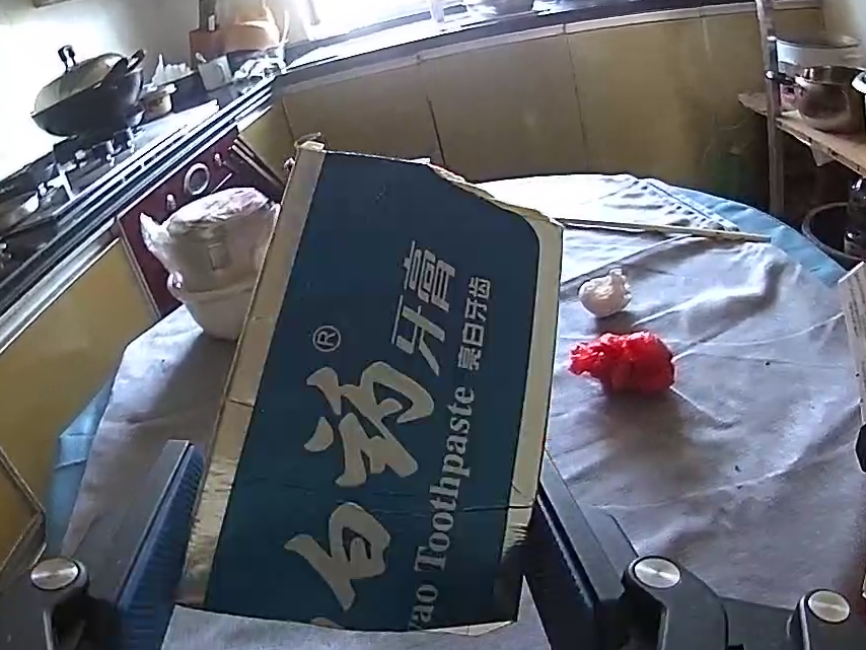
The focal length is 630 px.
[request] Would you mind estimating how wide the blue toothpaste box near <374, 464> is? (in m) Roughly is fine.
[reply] approximately 0.05 meters
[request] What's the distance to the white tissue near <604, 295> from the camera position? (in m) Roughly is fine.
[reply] approximately 0.57 meters
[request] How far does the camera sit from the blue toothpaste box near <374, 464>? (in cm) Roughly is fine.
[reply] approximately 10 centimeters
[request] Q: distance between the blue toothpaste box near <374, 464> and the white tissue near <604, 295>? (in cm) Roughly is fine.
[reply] approximately 54 centimeters
